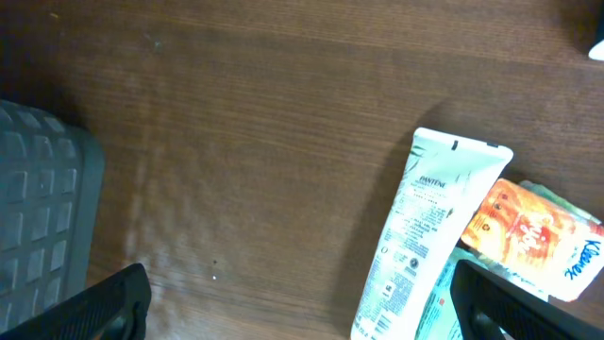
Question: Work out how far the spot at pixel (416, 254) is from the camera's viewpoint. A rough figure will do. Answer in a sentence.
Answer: Along the camera's viewing axis, the spot at pixel (416, 254) is 23 cm out.

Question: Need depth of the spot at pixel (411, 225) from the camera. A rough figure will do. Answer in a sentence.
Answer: The spot at pixel (411, 225) sits 24 cm from the camera.

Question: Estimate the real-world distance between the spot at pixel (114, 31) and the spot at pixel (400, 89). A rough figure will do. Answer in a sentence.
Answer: distance from the spot at pixel (114, 31) to the spot at pixel (400, 89) is roughly 30 cm

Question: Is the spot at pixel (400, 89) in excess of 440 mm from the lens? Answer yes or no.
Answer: no

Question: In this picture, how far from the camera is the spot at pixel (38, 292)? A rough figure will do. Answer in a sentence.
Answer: Along the camera's viewing axis, the spot at pixel (38, 292) is 26 cm out.

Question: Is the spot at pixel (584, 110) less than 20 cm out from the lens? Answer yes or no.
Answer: no

